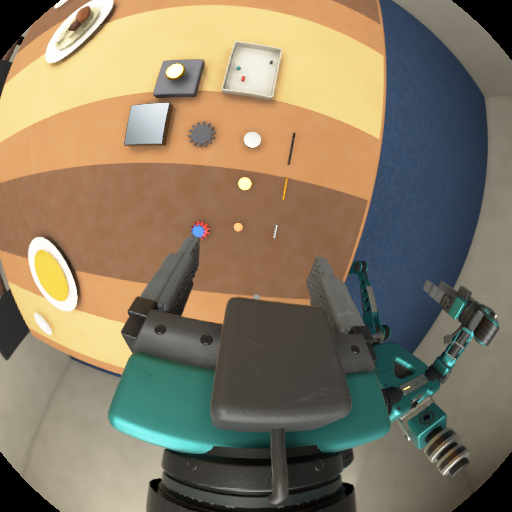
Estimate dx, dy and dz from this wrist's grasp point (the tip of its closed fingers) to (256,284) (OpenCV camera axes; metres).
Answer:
(0.001, 0.072, 0.357)

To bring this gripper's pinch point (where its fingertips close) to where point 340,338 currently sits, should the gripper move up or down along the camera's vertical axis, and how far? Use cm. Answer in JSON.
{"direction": "down", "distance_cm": 3.2}

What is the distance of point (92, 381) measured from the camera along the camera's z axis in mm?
1552

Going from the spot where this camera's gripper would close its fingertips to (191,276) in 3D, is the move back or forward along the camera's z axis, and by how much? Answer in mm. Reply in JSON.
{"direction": "back", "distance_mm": 20}

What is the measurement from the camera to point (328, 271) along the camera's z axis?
137mm

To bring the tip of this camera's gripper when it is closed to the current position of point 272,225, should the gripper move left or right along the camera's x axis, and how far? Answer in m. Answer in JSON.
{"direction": "right", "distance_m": 0.039}

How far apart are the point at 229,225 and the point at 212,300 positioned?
0.219m

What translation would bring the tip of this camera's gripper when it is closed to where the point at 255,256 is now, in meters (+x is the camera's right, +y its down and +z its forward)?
(-0.002, -0.003, 0.324)

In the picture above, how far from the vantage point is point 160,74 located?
0.839 ft

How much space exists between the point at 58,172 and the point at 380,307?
8.053 ft

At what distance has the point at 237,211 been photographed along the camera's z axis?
1.420 ft

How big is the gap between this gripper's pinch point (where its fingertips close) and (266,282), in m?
0.365

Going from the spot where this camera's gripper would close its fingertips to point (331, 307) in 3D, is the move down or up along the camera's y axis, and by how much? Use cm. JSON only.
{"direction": "down", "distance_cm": 2.7}

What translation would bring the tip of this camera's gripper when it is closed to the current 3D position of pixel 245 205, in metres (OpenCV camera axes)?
(-0.024, -0.118, 0.271)

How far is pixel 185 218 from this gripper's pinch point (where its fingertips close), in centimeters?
32.6

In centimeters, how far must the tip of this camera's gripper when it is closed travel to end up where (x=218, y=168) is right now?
31.3

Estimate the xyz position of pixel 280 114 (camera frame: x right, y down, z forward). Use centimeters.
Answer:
(5.5, -31.6, 35.1)

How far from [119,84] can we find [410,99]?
198.6 cm

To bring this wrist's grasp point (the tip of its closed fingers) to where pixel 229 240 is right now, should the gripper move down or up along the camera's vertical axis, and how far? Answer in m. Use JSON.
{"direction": "up", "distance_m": 0.041}

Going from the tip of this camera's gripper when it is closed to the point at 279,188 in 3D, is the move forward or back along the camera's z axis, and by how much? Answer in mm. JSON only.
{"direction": "forward", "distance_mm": 263}
